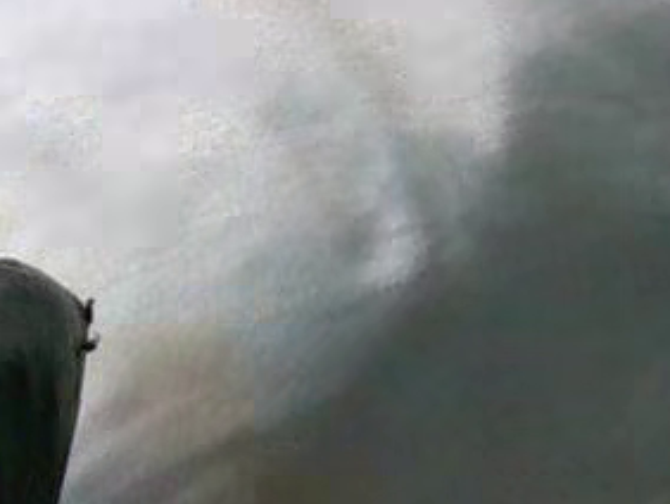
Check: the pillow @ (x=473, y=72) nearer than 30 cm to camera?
yep
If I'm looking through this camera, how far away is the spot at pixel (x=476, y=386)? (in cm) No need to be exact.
The distance from the camera to the spot at pixel (x=476, y=386) is 15 cm.
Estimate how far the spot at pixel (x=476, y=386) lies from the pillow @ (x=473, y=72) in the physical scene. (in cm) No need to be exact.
Going straight from the pillow @ (x=473, y=72) to the spot at pixel (x=476, y=386) covers 5 cm.
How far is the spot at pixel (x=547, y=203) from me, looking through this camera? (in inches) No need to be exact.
From the viewpoint of this photo, the spot at pixel (x=547, y=203) is 6 in away.
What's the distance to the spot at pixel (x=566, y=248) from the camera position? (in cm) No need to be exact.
Along the camera's viewing axis, the spot at pixel (x=566, y=248) is 15 cm out.
